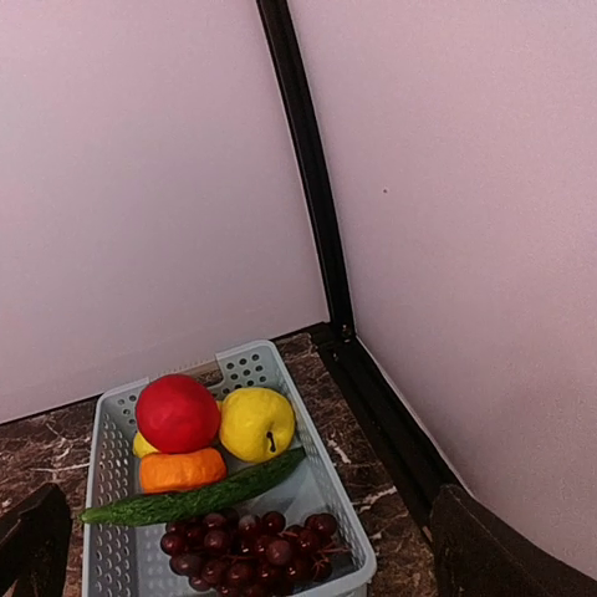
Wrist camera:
(1) Does the end effector need a leftward or rightward shift to align with the red apple? Tell me briefly.
Solution: The red apple? left.
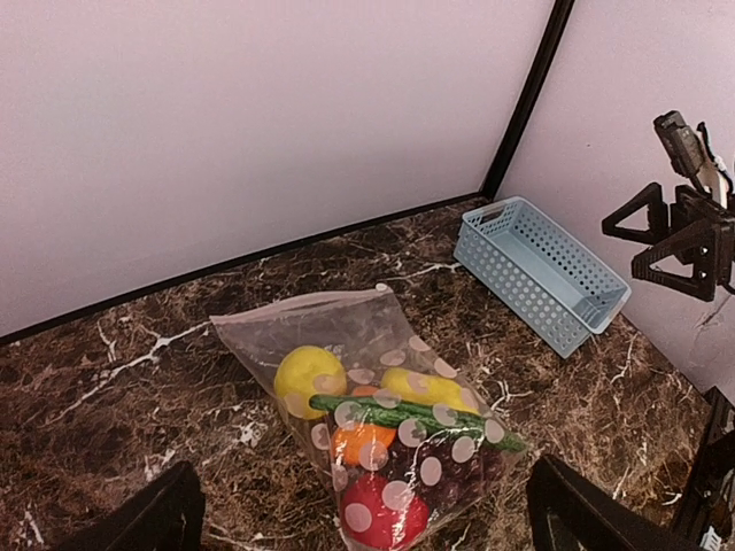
(2) Does the end effector need a leftward or rightward shift to align with the yellow lemon near (310, 372)? Tell me briefly.
Solution: The yellow lemon near (310, 372)? left.
